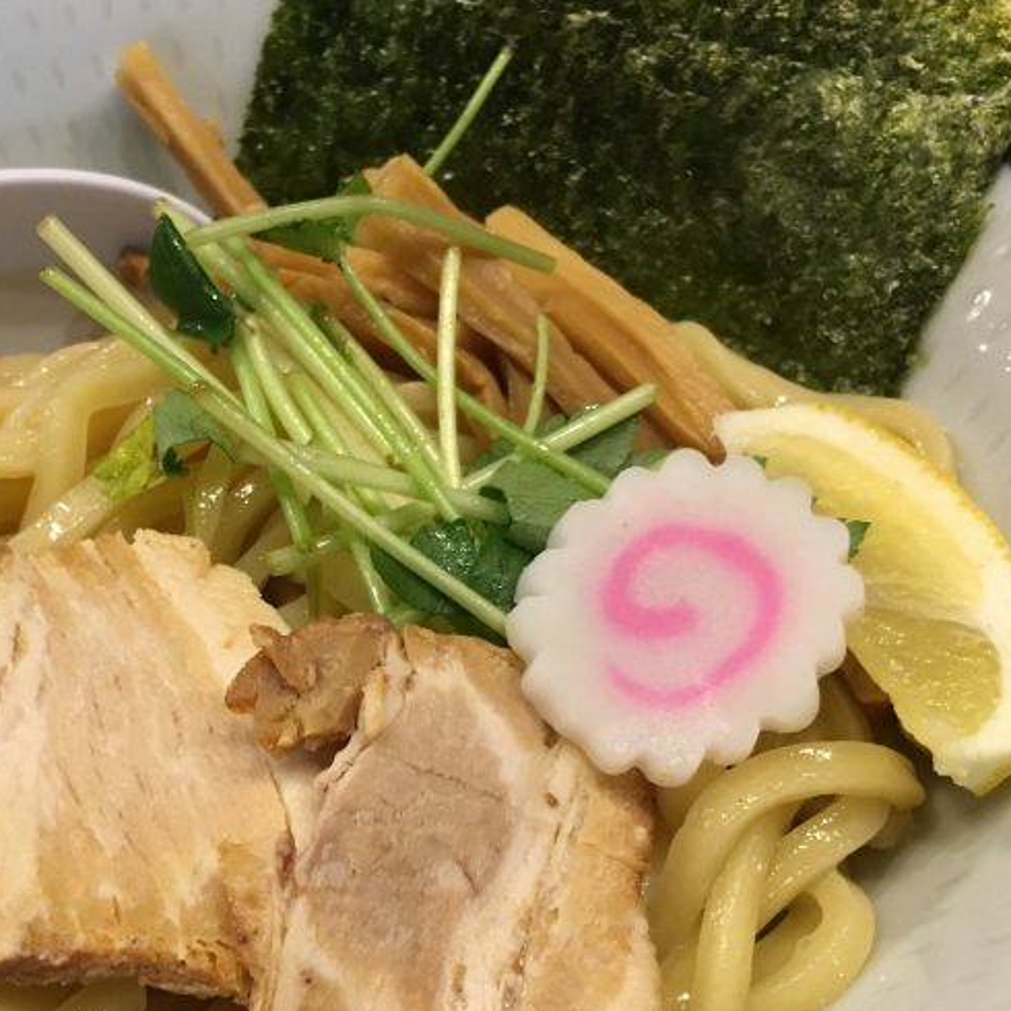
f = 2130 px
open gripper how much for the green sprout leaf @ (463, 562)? 1.3cm
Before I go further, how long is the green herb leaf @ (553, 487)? 1.9cm
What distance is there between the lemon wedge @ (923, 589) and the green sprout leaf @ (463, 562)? 5.0cm
